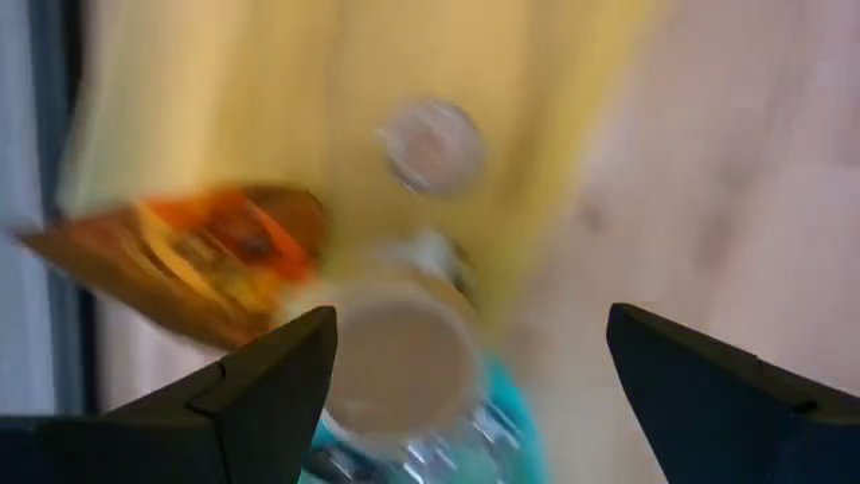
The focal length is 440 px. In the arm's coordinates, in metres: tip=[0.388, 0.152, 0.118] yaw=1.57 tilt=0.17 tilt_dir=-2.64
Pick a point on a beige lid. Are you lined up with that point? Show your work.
Beige lid: at (403, 363)
Spot straight below the gripper: (472, 233)
Offset right in the image: about -0.021 m
Offset up in the image: about -0.020 m
Image right, in the arm's axes = (cos(yaw), sin(yaw)) = (cos(1.57), sin(1.57)) = (0.001, 1.000)
Image up, in the arm's axes = (-sin(yaw), cos(yaw)) = (-1.000, 0.001)
Move = offset right * image right + offset up * image up = -0.021 * (0.001, 1.000) + (-0.020) * (-1.000, 0.001) = (0.020, -0.021) m
Target = tip + move = (0.388, 0.152) + (0.020, -0.021) = (0.408, 0.131) m
Distance to move = sqrt(0.020^2 + (-0.021)^2) = 0.029 m
Lined up (within 0.02 m)? 0.029 >= 0.02, so no
